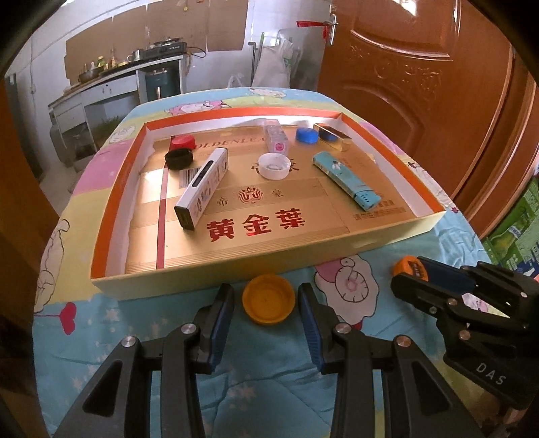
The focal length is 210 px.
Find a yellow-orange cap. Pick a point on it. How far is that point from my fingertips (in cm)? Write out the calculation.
Where the fingertips would meet: pixel (267, 289), depth ≈ 13.1 cm
Yellow-orange cap: pixel (268, 298), depth ≈ 11.8 cm
Forward = object depth - fingertip depth = 11.8 - 13.1 = -1.3 cm
Right of the fingertips ≈ 0.1 cm
Down from the fingertips ≈ 0.2 cm
Total distance = √(forward² + right² + down²) = √((-1.3)² + 0.1² + 0.2²) = 1.3 cm
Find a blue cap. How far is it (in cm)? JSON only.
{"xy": [304, 134], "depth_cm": 24.2}
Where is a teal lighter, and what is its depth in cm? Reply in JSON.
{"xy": [358, 190], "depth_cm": 17.9}
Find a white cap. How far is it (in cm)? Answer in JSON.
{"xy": [274, 166], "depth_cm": 18.7}
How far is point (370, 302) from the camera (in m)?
0.126
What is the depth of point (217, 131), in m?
0.250
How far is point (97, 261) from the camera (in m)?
0.095
